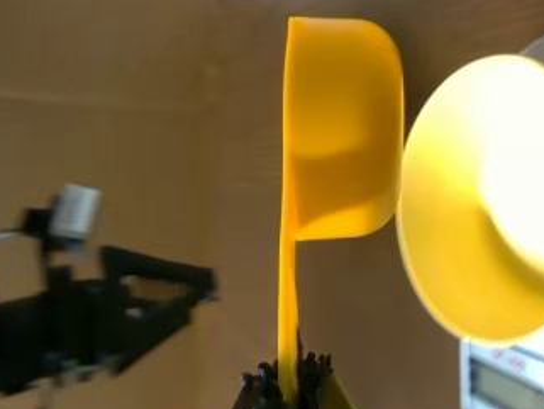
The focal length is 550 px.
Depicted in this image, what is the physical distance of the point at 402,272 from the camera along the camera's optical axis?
422 mm

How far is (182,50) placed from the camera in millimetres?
973

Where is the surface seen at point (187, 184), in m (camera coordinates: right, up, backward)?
(-0.151, 0.036, -0.984)

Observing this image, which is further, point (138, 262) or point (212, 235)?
point (212, 235)

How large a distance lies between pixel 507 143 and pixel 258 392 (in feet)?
0.72

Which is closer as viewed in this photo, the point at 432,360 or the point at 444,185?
the point at 444,185

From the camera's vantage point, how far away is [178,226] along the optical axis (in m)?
0.98

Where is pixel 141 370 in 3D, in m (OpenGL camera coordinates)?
(-0.237, -0.302, -0.991)

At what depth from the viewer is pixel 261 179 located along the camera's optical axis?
74.2 centimetres

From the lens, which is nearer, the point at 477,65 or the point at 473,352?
the point at 477,65

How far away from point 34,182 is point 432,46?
0.71 metres

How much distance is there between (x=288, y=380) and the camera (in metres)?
0.09

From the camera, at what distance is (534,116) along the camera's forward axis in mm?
244

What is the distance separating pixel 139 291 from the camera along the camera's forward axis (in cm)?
34.8

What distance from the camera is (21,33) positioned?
88.4cm

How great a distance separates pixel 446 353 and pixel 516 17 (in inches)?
8.60

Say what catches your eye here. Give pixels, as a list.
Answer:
- yellow scoop [339, 119]

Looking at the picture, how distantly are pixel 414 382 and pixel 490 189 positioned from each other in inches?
7.41
